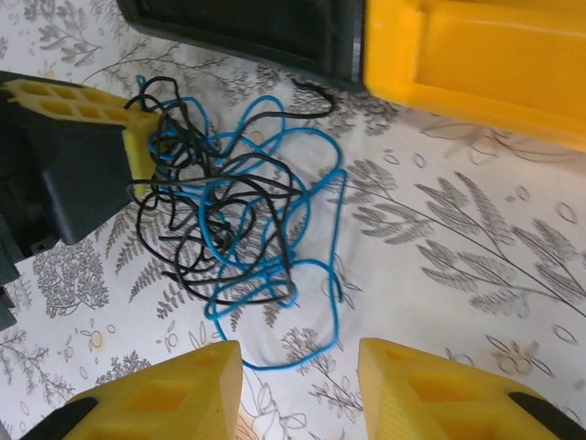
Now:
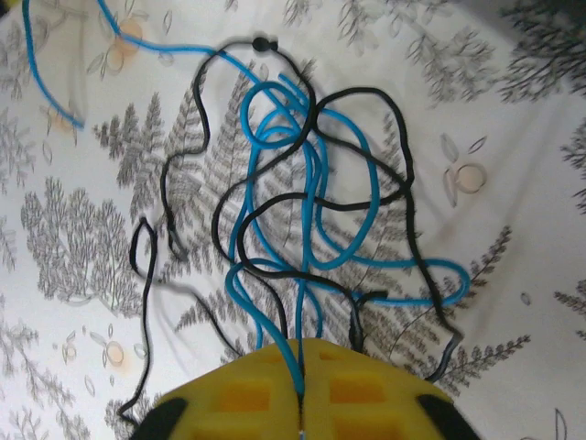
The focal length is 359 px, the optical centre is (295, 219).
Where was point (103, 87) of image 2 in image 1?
hidden
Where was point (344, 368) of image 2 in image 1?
on the gripper
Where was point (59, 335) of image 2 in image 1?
[61, 343]
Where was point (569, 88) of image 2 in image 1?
[283, 79]
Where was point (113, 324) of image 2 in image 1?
[93, 317]
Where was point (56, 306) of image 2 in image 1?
[58, 321]
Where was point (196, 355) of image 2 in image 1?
[143, 314]
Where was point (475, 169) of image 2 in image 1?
[256, 134]
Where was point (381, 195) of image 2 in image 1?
[217, 167]
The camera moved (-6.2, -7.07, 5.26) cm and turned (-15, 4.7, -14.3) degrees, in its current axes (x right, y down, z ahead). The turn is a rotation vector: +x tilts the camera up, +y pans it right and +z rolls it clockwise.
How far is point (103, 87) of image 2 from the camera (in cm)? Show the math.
Match in image 1: hidden, so can't triangulate
Estimated depth ≈ 13.5 cm
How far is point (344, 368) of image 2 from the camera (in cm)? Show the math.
Match in image 1: it moves with the camera, so can't triangulate
Estimated depth ≈ 7.4 cm
